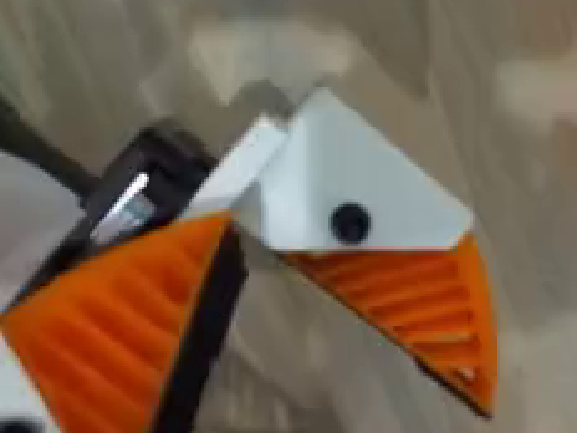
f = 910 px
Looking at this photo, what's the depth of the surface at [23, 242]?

Approximately 21.3 cm

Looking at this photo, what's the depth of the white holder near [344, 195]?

Approximately 23.6 cm

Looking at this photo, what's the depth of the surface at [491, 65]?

Approximately 39.3 cm

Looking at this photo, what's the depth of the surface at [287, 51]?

Approximately 40.3 cm

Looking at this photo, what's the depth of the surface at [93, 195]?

Approximately 21.9 cm

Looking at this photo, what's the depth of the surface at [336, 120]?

Approximately 23.3 cm

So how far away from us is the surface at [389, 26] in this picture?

Approximately 39.5 cm

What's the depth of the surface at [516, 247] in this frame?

Approximately 40.6 cm

